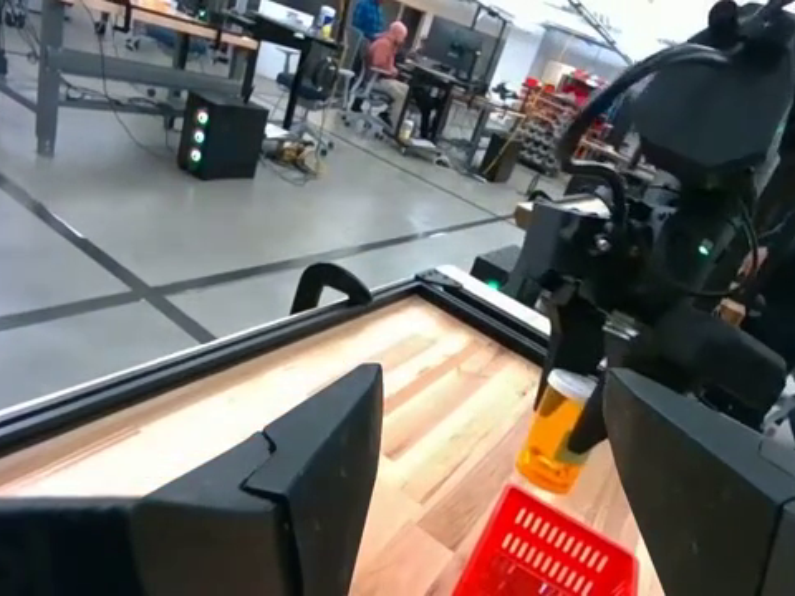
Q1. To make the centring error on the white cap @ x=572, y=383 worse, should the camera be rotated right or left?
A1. Left

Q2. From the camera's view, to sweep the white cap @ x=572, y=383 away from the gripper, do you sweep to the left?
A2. No

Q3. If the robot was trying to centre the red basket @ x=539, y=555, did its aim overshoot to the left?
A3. Yes

